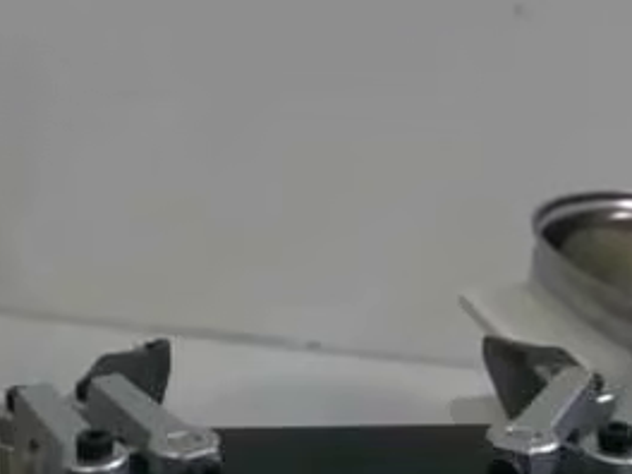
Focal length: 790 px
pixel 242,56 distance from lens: 25.6 inches.
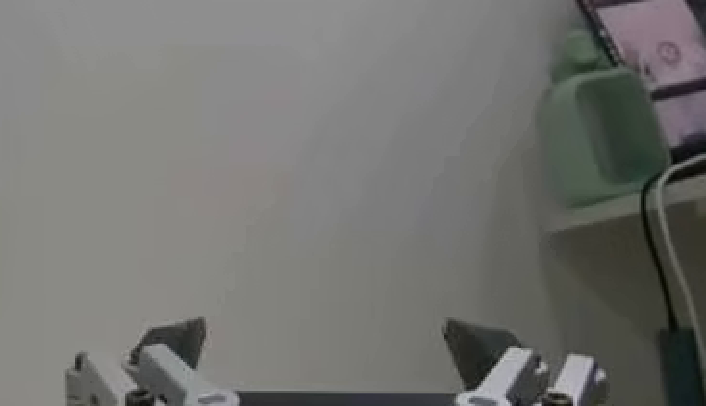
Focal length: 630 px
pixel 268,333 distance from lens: 23.7 inches.
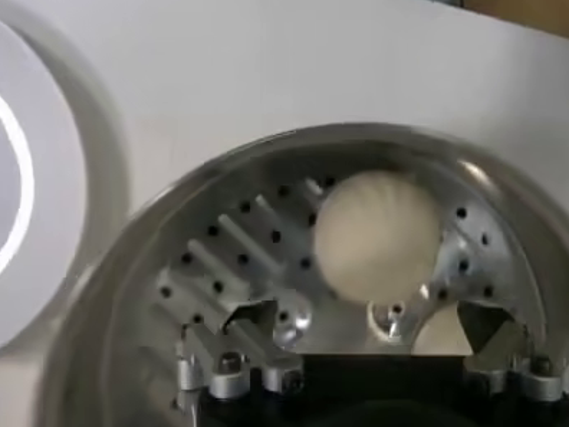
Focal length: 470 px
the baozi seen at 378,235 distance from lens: 9.8 inches.
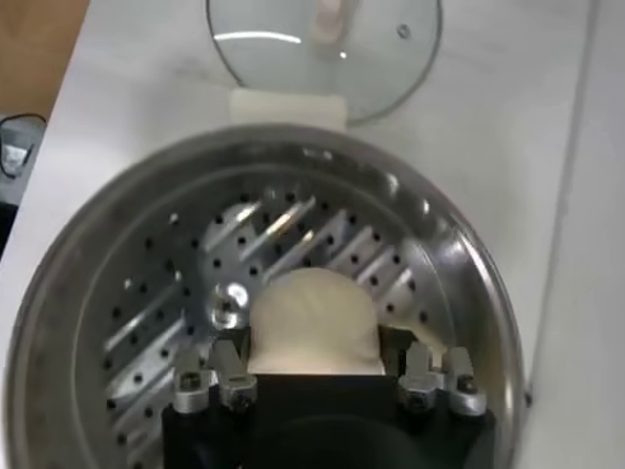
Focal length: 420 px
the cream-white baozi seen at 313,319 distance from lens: 8.7 inches.
